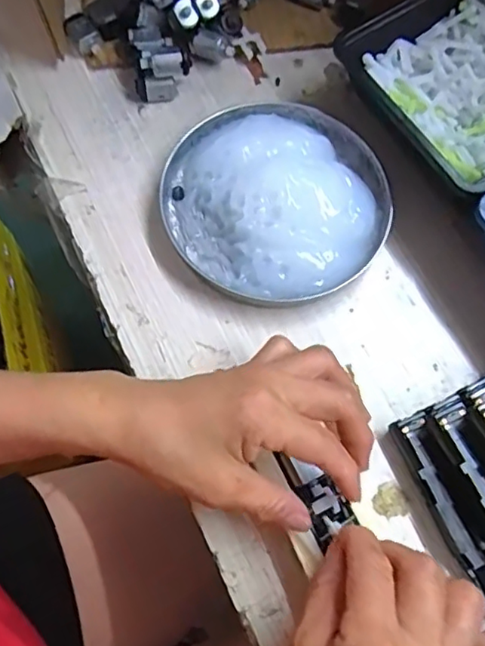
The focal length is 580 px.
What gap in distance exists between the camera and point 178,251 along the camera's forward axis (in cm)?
36.6

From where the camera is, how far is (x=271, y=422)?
25.4 centimetres

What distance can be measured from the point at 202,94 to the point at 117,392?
240 mm

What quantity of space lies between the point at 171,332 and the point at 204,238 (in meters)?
0.07

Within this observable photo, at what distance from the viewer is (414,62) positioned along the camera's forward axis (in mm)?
395

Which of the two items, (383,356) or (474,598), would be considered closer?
(474,598)

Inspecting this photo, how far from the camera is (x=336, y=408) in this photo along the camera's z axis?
0.915 ft

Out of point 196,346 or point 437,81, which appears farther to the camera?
point 437,81

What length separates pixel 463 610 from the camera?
0.25 metres

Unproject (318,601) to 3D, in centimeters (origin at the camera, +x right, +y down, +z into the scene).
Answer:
(3.3, 12.1, 25.6)

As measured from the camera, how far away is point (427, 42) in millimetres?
395

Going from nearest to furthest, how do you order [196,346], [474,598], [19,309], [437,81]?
[474,598] → [196,346] → [437,81] → [19,309]

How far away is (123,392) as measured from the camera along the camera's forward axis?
0.920 ft

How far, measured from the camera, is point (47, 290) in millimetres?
1167

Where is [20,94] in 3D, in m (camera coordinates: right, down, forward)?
(-0.157, -0.162, 0.412)

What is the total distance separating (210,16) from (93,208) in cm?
16.0

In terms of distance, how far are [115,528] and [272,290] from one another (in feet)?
0.81

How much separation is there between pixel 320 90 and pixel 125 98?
14.2cm

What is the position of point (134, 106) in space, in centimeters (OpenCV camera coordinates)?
(-7.7, -15.4, 41.3)

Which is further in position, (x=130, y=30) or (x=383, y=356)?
(x=130, y=30)

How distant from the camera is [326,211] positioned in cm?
36.0

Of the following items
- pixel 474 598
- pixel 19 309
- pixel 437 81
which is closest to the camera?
pixel 474 598

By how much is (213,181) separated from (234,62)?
113 mm
